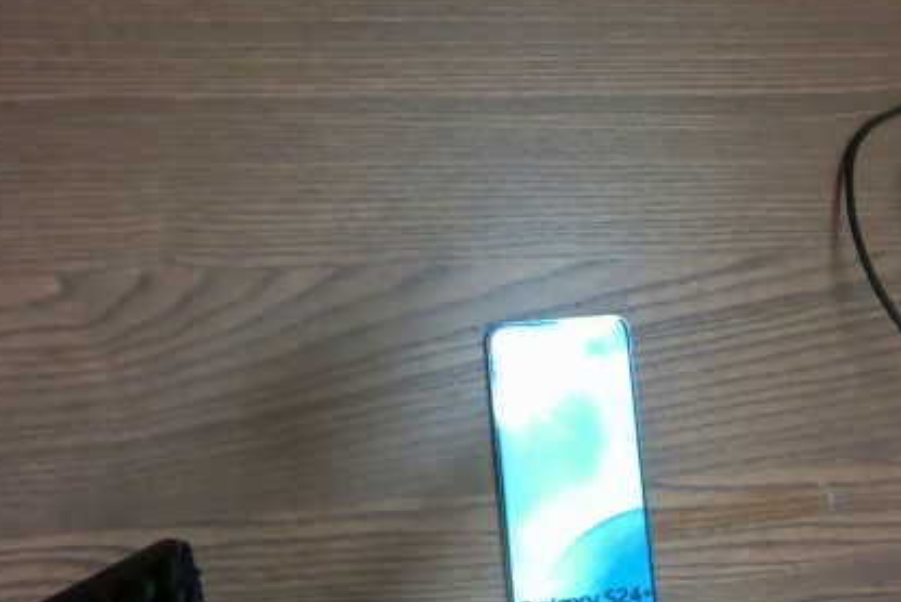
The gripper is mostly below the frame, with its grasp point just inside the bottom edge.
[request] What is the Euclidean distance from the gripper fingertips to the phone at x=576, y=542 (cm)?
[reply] approximately 27.5 cm
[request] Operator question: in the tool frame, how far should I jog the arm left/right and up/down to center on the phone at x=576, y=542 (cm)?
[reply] right: 1.8 cm; down: 18.3 cm
